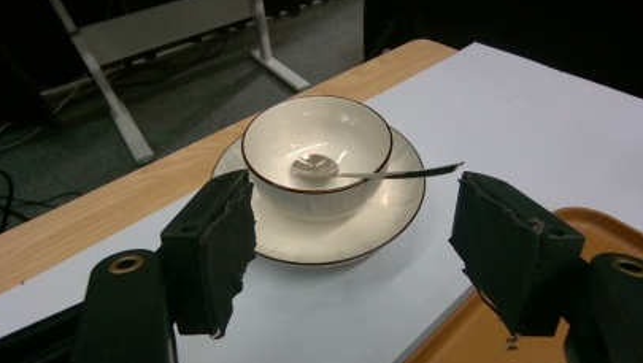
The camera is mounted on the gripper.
The metal spoon seen at 315,165 is less than 10 cm from camera, true?
(A) Yes
(B) No
-> B
Depth check: which is nearer the camera, the plate seen at 359,232 or the spot at pixel 188,29?
(A) the plate seen at 359,232
(B) the spot at pixel 188,29
-> A
Tell me the distance between the camera and the spot at pixel 388,260.
(A) 26.8 cm
(B) 55.9 cm
-> A
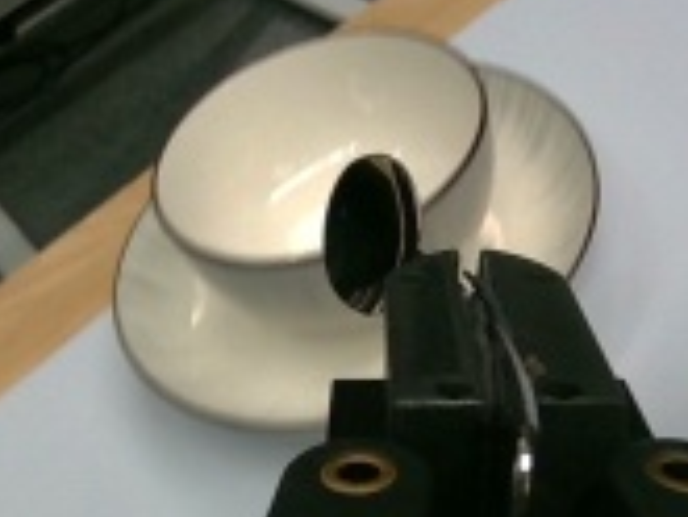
The saucer seen at 544,164 is less than 23 cm from camera, true?
(A) No
(B) Yes
-> A
Depth check: which is nearer the camera, the cup seen at 306,164 or the spot at pixel 93,64?
(A) the spot at pixel 93,64
(B) the cup seen at 306,164
-> B
Tell me the distance between the camera and the spot at pixel 339,43.
(A) 127.0 cm
(B) 246.9 cm
(C) 33.6 cm
(D) 65.3 cm
-> C
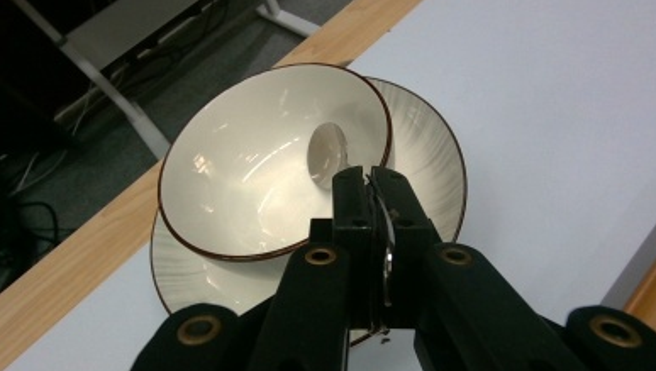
The spoon seen at 324,153 is less than 30 cm from camera, true?
(A) Yes
(B) No
-> A
Depth check: which is nearer the camera, the spot at pixel 136,21 or the cream bowl seen at 261,165?
(A) the spot at pixel 136,21
(B) the cream bowl seen at 261,165
-> B
Tell me the distance between the camera and the plate seen at 429,165.
(A) 12.1 cm
(B) 20.2 cm
(C) 7.3 cm
(D) 33.6 cm
-> B
